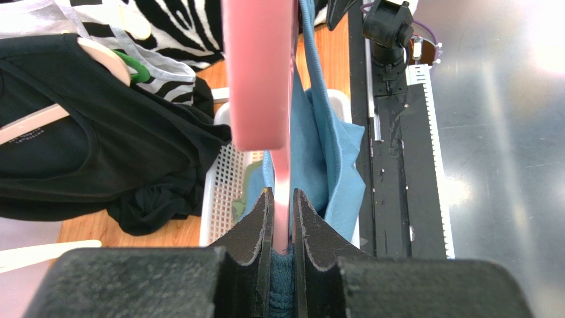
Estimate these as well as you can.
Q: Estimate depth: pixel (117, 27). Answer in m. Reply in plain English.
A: From the lens, pixel (117, 27) is about 0.304 meters away.
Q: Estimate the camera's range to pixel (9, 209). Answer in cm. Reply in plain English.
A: The camera sees pixel (9, 209) at a depth of 46.6 centimeters.
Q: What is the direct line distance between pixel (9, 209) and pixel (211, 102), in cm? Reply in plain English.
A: In the real scene, pixel (9, 209) and pixel (211, 102) are separated by 39.0 centimeters, point to point.
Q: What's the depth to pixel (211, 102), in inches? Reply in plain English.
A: From the lens, pixel (211, 102) is about 24.5 inches away.
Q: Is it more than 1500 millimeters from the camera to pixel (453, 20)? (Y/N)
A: N
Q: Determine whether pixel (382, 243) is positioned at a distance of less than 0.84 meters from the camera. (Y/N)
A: Y
